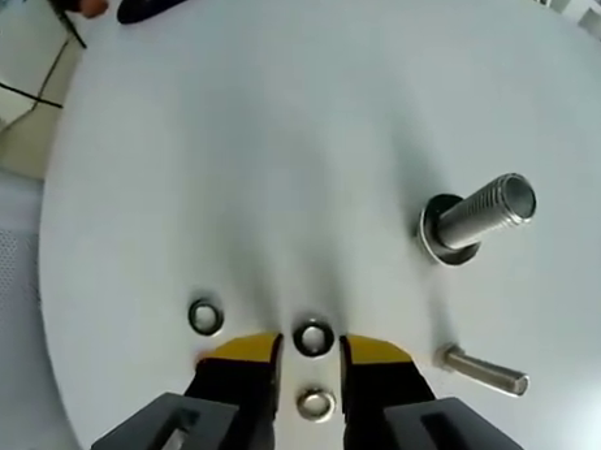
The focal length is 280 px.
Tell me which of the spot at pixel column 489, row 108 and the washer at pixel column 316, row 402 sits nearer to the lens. washer at pixel column 316, row 402
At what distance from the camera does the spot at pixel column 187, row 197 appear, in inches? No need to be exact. 5
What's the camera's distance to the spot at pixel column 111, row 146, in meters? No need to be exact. 0.15
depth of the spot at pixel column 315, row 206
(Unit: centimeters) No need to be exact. 14
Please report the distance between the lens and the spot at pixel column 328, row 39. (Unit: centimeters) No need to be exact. 17
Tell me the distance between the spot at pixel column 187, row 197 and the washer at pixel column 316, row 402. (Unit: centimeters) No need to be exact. 12
